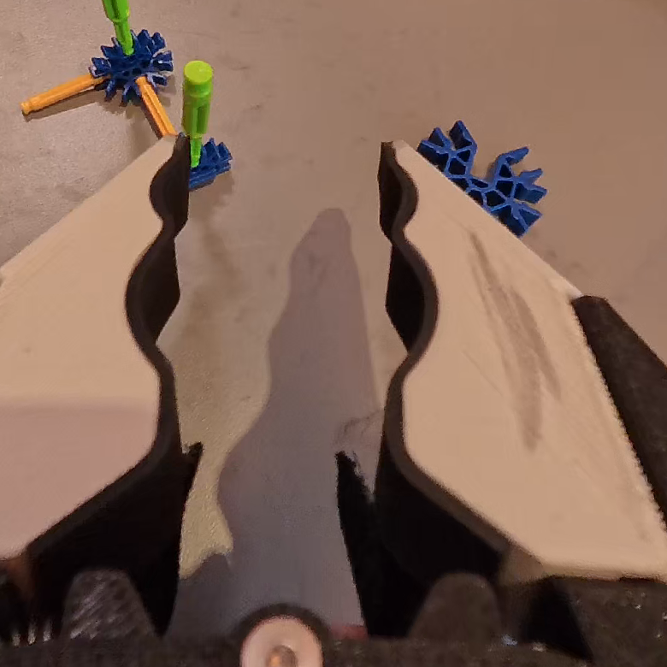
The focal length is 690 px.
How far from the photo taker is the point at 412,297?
0.106m

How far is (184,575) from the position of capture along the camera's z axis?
6.01 inches

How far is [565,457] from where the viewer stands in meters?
0.077

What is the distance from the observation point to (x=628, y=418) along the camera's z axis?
0.081 meters

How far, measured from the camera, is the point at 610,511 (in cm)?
7.2

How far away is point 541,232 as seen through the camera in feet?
0.640

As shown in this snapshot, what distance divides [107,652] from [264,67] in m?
0.171

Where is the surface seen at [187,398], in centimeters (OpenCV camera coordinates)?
(-3.5, 1.3, 16.3)

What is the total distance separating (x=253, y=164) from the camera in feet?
0.600

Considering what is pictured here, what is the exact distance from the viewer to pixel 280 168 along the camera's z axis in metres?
0.184

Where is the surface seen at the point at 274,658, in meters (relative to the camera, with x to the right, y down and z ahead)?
(-0.005, 0.026, 0.061)

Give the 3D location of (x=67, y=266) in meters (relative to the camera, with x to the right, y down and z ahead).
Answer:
(-0.038, -0.010, 0.095)

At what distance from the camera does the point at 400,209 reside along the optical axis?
0.122m
